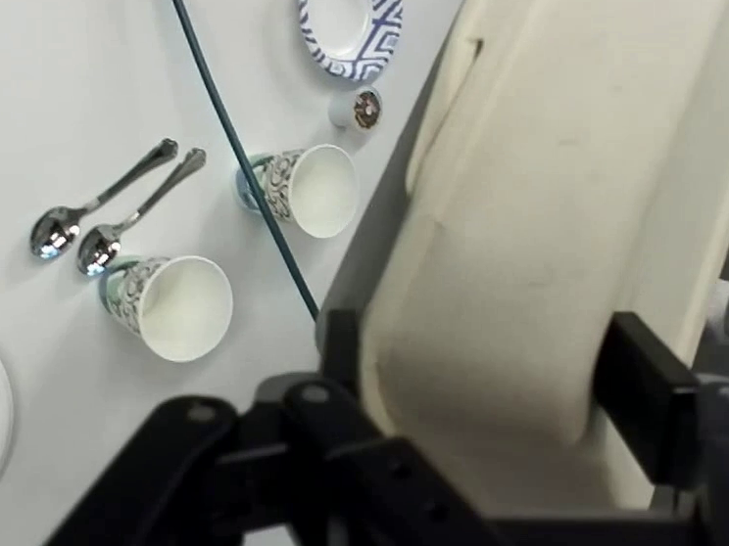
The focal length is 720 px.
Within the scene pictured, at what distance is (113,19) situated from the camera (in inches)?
24.41

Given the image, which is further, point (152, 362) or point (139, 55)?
point (152, 362)

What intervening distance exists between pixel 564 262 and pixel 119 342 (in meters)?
0.594

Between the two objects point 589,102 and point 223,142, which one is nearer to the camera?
point 589,102

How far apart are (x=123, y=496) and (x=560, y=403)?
3.48 inches

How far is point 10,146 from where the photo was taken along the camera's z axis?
1.893 feet

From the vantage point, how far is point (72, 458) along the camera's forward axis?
660 millimetres

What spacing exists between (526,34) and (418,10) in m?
0.767

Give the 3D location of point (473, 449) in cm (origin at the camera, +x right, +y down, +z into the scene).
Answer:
(2.4, 3.8, 15.6)

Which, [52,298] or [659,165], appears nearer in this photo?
[659,165]

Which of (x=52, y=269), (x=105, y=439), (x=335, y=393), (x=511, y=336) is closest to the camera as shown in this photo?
(x=335, y=393)

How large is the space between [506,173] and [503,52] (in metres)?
0.029

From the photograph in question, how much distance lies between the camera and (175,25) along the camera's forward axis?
0.662m

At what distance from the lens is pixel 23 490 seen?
63.1 cm

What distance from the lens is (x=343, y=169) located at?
68.7 centimetres

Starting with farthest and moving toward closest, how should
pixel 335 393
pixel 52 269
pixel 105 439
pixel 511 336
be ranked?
pixel 105 439 > pixel 52 269 > pixel 511 336 > pixel 335 393

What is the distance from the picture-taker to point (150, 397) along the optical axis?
70.7 cm

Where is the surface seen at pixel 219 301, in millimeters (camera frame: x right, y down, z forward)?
(-126, 25, 621)

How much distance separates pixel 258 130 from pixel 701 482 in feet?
2.257

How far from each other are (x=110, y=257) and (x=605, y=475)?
22.06 inches

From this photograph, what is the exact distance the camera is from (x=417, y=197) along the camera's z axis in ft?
0.518

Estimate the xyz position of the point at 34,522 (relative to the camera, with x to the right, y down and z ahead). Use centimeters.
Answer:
(-30.0, 22.7, 64.3)

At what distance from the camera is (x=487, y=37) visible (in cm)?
16.7
